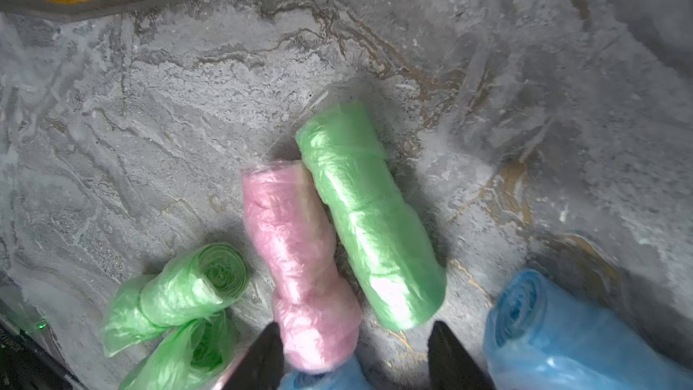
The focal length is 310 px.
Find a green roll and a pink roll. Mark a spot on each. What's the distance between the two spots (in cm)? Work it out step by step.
Green roll: at (371, 214), depth ≈ 13.9 cm
Pink roll: at (302, 268), depth ≈ 15.6 cm
Difference in the image plane ≈ 4.3 cm
Depth difference = 15.6 − 13.9 = 1.7 cm
Straight-line distance = √(difference in the image plane² + depth difference²) = √(4.3² + 1.7²) = 4.6 cm
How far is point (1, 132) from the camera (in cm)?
26.8
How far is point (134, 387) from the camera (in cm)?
21.5
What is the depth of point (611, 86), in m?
0.126
